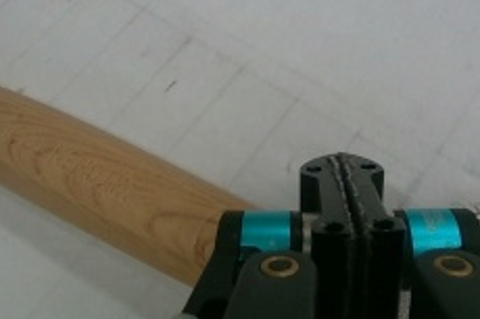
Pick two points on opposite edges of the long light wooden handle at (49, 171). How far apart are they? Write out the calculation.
Actual size ≈ 2.4 cm
Opposite edges: (34, 203), (76, 120)
Apparent size = √((76 - 34)² + (203 - 120)²) = 93 px
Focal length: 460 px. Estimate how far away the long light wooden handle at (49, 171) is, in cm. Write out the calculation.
Depth = focal length · actual size / apparent size = 460 · 2.4 / 93 = 11.9 cm
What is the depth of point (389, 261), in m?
0.074
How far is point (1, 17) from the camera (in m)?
0.143
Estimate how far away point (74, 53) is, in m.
0.137
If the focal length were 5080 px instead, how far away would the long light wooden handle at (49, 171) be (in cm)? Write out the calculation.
Depth = focal length · actual size / apparent size = 5080 · 2.4 / 93 = 131.1 cm
